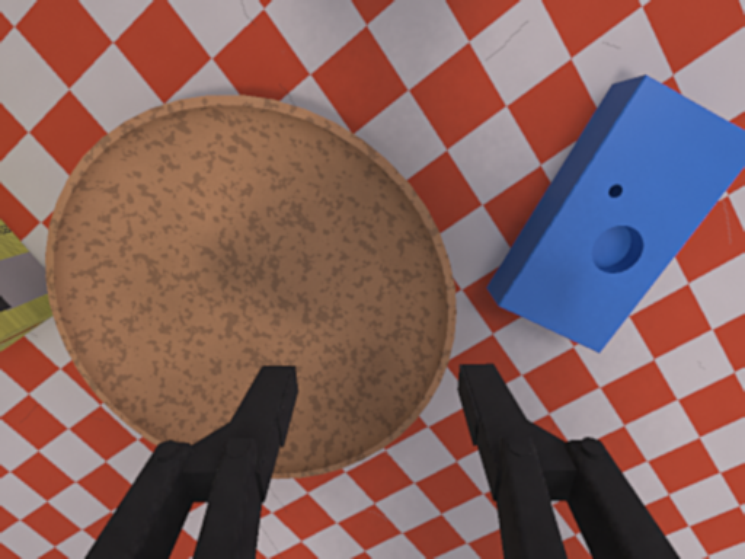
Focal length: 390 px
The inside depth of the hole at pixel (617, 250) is 0.008 metres.
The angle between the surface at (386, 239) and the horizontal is 21 degrees.
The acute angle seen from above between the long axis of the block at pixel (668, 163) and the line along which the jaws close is 64 degrees.
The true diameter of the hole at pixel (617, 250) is 0.018 metres.
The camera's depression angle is 71 degrees.
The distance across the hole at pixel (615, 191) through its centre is 0.005 metres.
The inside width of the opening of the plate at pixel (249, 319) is 0.163 metres.
